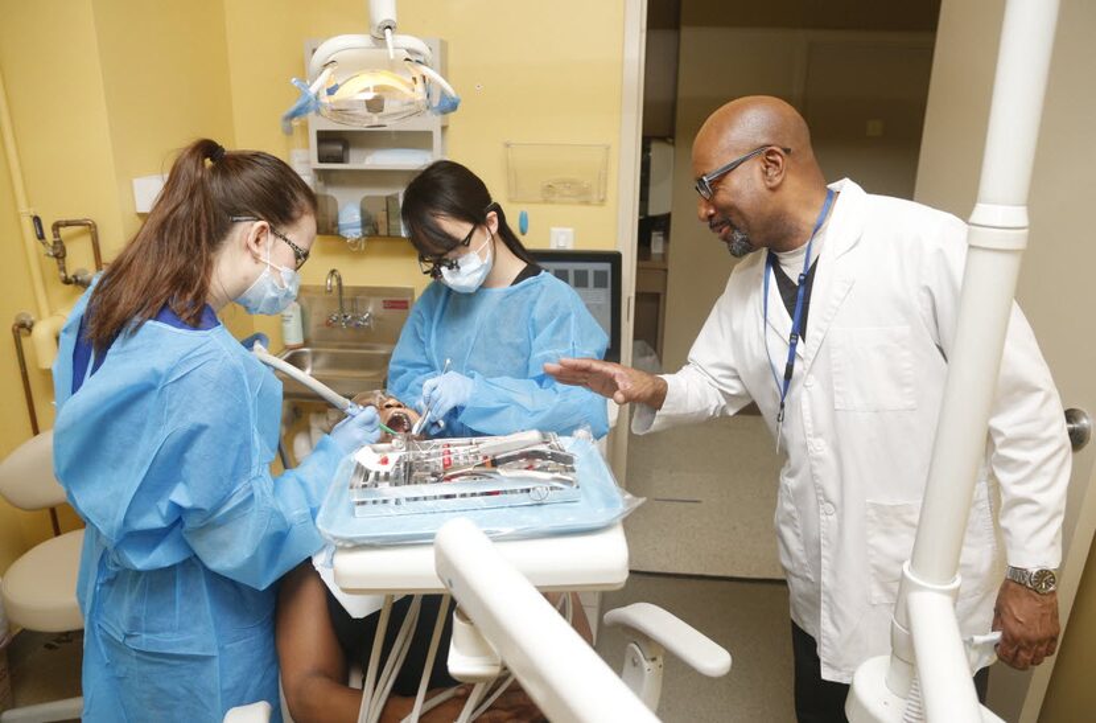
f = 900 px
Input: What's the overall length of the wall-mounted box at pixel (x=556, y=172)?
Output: ~0.26 m.
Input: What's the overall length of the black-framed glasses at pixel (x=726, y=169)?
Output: ~0.15 m.
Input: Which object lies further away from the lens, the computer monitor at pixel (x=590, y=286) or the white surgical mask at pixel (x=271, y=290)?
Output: The computer monitor.
